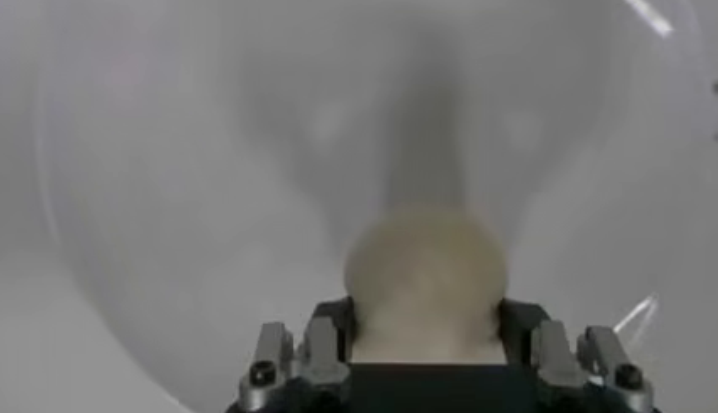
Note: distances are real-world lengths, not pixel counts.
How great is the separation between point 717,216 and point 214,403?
0.282m

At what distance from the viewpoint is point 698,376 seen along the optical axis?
30.0 centimetres

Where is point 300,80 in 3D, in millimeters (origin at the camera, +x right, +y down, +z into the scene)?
(-28, -62, 268)

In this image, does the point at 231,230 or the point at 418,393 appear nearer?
the point at 418,393

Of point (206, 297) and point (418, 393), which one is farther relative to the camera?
point (206, 297)

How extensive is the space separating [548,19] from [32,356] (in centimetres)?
30.3

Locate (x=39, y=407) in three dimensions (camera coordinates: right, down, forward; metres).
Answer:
(-0.154, 0.097, 0.283)

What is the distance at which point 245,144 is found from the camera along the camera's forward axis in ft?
0.885

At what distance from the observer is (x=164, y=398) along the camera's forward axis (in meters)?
0.285

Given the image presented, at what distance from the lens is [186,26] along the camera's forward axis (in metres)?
0.258

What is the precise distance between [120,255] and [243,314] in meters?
0.064

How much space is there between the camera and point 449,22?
0.269 metres

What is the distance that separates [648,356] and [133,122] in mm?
291

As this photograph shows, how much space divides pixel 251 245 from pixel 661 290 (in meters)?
0.218

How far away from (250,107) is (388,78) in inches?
2.70

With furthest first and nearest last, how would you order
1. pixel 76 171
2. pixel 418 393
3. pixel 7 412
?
pixel 7 412, pixel 76 171, pixel 418 393

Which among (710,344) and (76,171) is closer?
(76,171)

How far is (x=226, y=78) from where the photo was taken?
265mm

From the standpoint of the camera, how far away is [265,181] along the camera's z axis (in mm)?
273

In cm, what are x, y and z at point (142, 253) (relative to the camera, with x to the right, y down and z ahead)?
(-10.1, 2.2, 26.8)

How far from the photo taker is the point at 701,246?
287 mm

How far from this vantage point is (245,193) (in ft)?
0.896

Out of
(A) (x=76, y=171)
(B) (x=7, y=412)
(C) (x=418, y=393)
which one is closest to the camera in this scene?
(C) (x=418, y=393)
